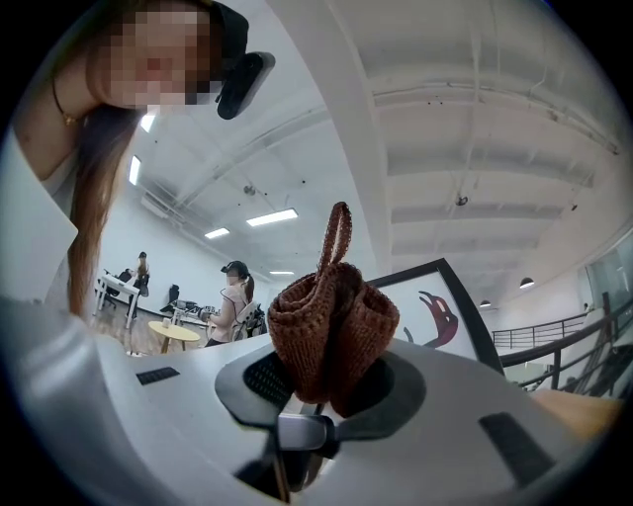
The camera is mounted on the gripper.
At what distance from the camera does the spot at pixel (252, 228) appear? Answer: 523 cm
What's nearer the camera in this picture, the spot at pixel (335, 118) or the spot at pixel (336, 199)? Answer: the spot at pixel (335, 118)
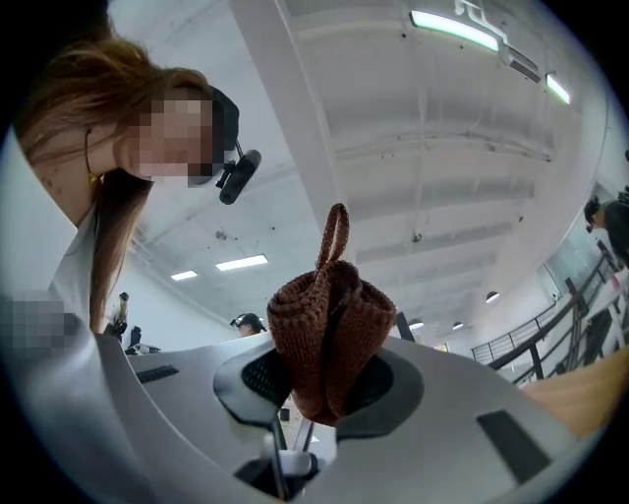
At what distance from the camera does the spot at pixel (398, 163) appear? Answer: 215 cm
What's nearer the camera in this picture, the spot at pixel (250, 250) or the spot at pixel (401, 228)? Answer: the spot at pixel (401, 228)
